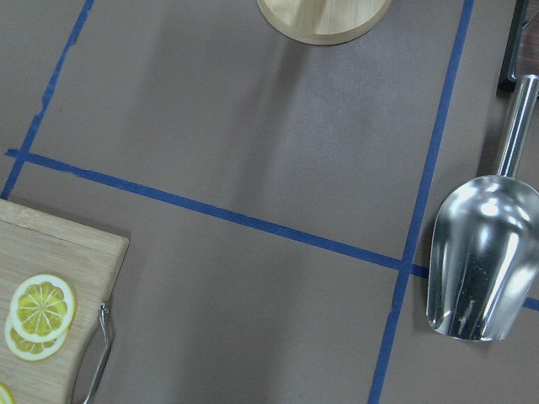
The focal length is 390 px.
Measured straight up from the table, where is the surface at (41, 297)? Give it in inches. ~0.8 inches
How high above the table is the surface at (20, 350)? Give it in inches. ~0.8 inches
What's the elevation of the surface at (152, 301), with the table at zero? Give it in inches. ~0.0 inches
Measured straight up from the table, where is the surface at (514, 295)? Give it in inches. ~1.2 inches
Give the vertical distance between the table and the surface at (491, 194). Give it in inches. ~1.7 inches
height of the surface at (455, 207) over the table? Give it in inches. ~1.3 inches
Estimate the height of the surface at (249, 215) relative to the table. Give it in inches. ~0.0 inches
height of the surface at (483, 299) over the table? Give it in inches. ~1.1 inches
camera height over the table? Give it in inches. ~14.8 inches
